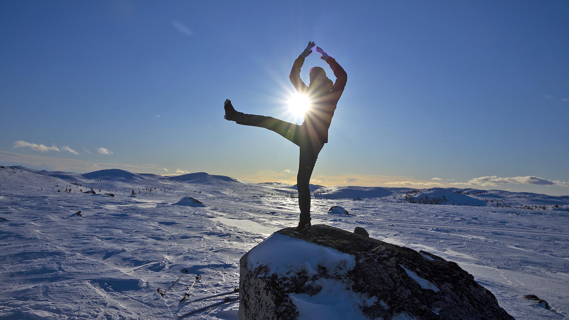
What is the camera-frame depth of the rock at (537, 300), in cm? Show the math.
Edge pixels: (523, 295), (550, 308)
Actual span across the view: about 37.0 cm
Span in pixels = sqrt((550 - 523)^2 + (308 - 295)^2) = 30 px
Focal length: about 270 px
Distance from the camera = focal length * actual span / span in pixels = 270 * 37.0 / 30 = 333.0 cm
